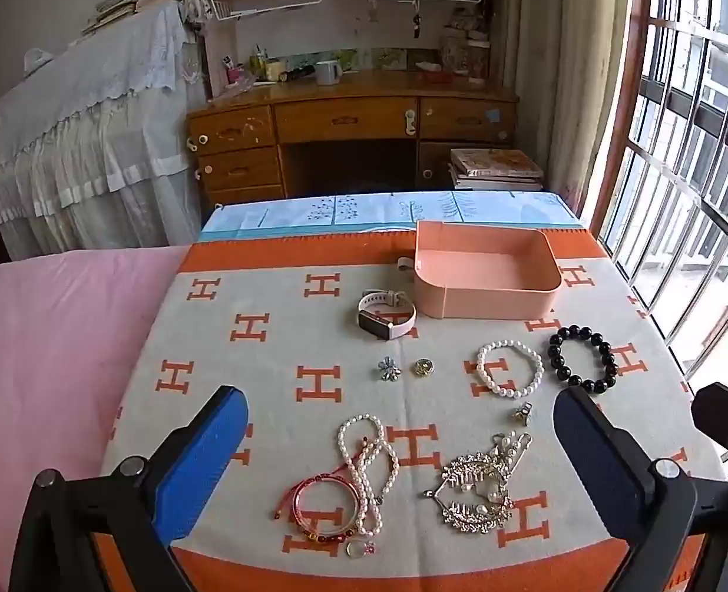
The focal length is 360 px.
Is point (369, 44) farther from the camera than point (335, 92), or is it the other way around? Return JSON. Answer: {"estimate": "point (369, 44)"}
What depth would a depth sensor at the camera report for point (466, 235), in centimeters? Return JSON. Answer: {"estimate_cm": 47.8}
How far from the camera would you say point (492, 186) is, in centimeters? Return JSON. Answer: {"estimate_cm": 96.2}
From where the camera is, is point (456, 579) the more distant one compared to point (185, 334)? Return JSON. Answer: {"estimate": false}
